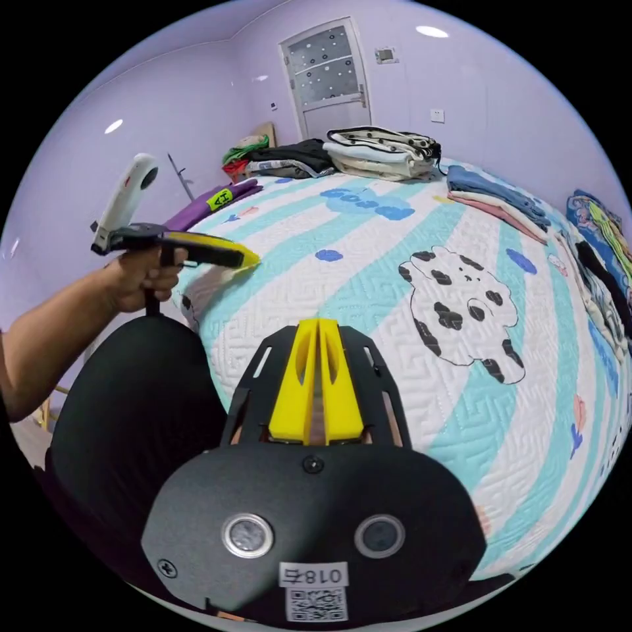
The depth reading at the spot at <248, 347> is 0.203m.
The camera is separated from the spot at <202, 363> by 0.224m.
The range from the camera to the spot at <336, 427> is 0.060m.
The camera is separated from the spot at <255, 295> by 0.237m.
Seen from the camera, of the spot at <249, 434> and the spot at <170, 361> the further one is the spot at <170, 361>.
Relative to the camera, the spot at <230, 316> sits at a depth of 0.229m.
